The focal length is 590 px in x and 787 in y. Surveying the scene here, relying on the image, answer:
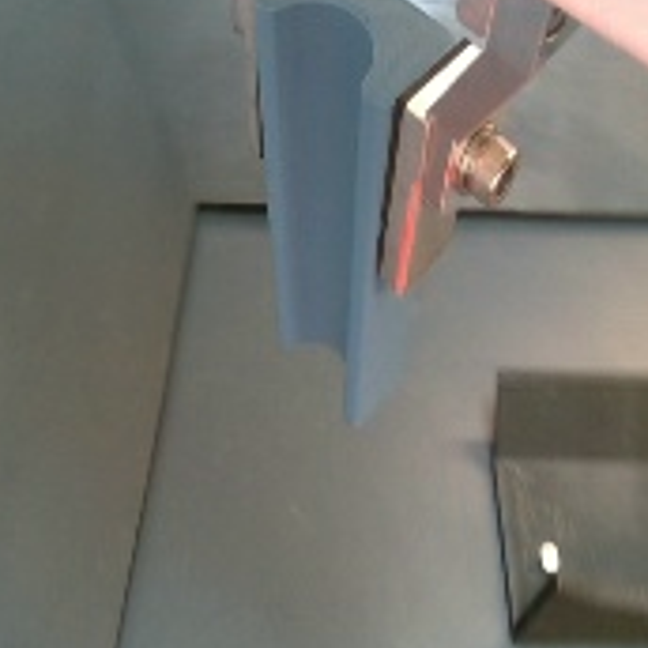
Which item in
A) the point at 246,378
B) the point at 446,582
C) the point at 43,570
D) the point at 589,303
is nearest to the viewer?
the point at 43,570

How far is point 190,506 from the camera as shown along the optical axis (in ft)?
1.138

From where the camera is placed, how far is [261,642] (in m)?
0.314

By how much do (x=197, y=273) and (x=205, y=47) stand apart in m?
0.124

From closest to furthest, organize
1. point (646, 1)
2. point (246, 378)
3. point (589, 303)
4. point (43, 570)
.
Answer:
point (646, 1) → point (43, 570) → point (246, 378) → point (589, 303)

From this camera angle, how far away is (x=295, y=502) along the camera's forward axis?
34.8 centimetres

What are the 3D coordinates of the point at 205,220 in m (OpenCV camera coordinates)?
(-0.090, -0.059, 0.444)

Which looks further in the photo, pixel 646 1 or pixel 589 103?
pixel 589 103

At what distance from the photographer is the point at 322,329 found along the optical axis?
0.649 ft

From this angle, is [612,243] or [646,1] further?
[612,243]

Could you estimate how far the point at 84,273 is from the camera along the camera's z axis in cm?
34.9

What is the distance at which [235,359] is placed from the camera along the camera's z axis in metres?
0.391

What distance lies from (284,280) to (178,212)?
0.265 metres

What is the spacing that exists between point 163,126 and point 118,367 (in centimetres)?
15.4

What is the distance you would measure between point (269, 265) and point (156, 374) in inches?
4.04

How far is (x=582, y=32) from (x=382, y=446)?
0.858 ft

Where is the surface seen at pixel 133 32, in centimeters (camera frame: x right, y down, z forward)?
(-14.0, -16.1, 42.4)

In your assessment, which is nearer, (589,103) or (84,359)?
(84,359)

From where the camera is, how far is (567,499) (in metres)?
0.342

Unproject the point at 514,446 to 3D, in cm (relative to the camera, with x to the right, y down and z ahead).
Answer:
(11.1, 5.4, 35.0)

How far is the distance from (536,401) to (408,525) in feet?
0.300

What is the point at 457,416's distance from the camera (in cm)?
37.2

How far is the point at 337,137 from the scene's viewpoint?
0.147 metres
